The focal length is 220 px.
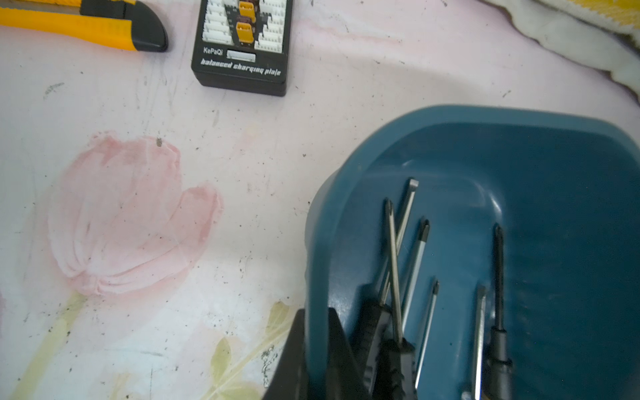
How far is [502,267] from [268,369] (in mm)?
174

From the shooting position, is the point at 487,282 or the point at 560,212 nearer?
the point at 560,212

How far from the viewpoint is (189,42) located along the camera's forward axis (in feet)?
0.584

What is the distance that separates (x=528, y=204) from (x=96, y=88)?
308 millimetres

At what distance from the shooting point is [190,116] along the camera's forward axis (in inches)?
6.70

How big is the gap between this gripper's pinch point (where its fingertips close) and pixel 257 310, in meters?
0.079

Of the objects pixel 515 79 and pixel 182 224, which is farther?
pixel 515 79

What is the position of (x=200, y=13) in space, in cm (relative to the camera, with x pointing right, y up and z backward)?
(-8.6, 12.5, -16.4)

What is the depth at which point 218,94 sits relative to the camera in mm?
174

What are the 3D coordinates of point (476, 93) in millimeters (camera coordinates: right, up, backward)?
(139, 83, -195)

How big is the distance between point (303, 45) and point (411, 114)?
15.1 cm

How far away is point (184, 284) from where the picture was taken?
15.5 centimetres

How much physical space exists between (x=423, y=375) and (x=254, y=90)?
0.724 feet

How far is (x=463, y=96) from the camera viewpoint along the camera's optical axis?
7.62 inches

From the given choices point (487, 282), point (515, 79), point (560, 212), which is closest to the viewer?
point (560, 212)

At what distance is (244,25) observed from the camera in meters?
0.163

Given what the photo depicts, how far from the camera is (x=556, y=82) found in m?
0.205

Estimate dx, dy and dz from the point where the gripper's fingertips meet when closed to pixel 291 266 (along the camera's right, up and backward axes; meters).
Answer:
(-0.018, 0.002, -0.068)

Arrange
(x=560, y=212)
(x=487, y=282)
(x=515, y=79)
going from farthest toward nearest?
(x=515, y=79) → (x=487, y=282) → (x=560, y=212)

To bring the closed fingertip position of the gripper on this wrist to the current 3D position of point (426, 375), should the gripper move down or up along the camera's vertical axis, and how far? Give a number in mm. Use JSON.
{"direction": "down", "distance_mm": 59}

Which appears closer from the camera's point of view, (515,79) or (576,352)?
(576,352)

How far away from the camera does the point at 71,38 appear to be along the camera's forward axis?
0.169m

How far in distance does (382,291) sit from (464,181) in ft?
0.291

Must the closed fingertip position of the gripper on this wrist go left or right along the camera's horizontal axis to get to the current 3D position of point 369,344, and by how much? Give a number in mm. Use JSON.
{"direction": "right", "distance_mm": 30}

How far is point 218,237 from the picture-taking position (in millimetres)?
161

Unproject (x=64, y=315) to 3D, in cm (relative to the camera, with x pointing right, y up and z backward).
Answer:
(-16.5, -7.3, -14.6)

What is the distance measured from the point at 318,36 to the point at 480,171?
158 millimetres
